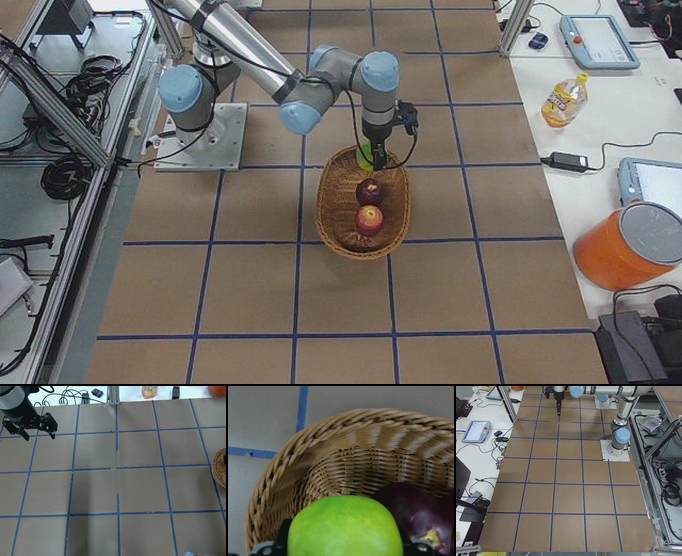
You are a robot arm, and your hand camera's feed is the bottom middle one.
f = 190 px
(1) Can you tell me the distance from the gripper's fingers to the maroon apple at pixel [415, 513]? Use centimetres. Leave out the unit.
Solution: 7.2
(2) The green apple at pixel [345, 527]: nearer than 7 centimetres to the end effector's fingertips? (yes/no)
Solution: Yes.
